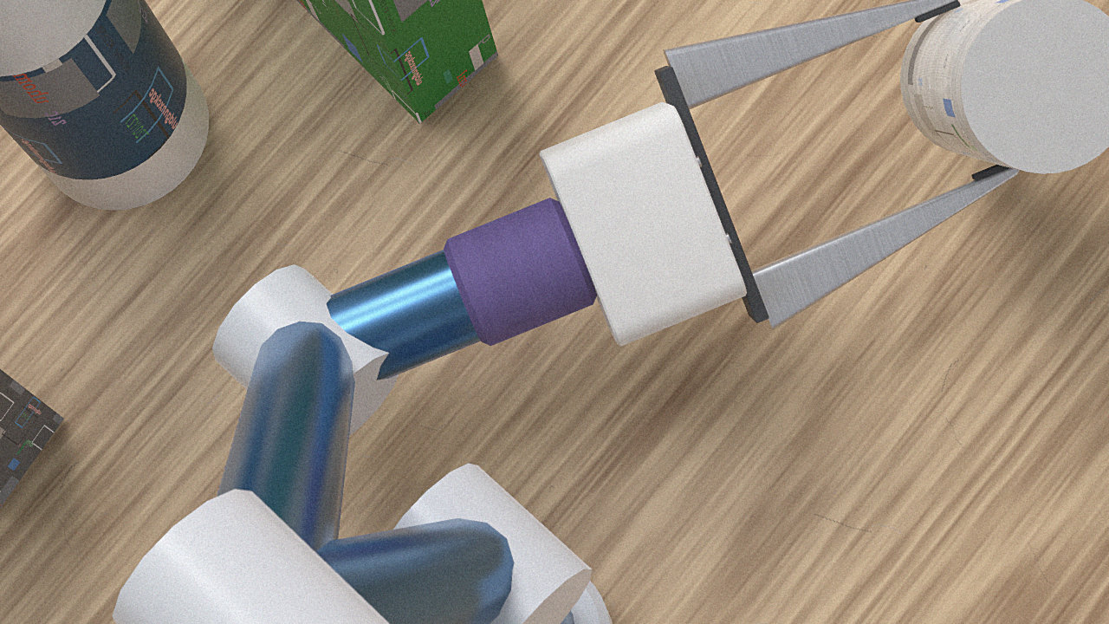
The bottle @ (1012, 82) — depth, in millimeters? -> 748 millimetres
what depth is the spot at pixel (612, 347) at
Measure in millimeters. -> 921 millimetres
Can you tell if the spot at pixel (839, 335) is closer to the camera than the spot at pixel (333, 518)? Answer yes or no. -> no
Say which is nearer to the lens: the spot at pixel (518, 302) or the spot at pixel (451, 67). -> the spot at pixel (518, 302)
The spot at pixel (518, 302) is how far from the bottle @ (1012, 82), in millimeters? -> 213 millimetres
Would the spot at pixel (1001, 382) be more than 400 millimetres from the camera in this shot? Answer yes or no. -> yes
Along the viewing direction, how far away is the spot at pixel (625, 430), in millimeters? -> 907 millimetres
distance from the spot at pixel (612, 347) to the spot at pixel (625, 430), in millimeters? -> 41 millimetres
